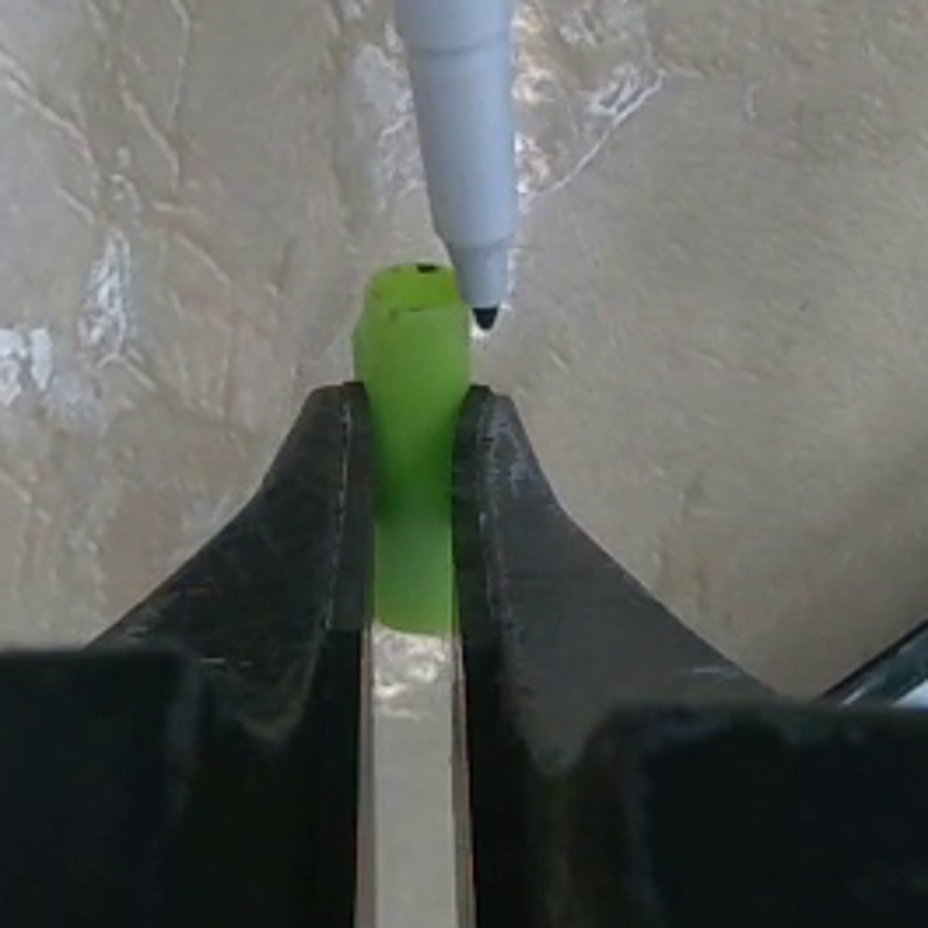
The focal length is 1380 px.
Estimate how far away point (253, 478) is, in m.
0.193
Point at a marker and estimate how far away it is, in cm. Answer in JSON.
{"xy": [453, 117], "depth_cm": 11.4}
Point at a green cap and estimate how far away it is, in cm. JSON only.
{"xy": [407, 393], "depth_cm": 13.7}
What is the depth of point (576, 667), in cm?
7.5
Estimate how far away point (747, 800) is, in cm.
3.2
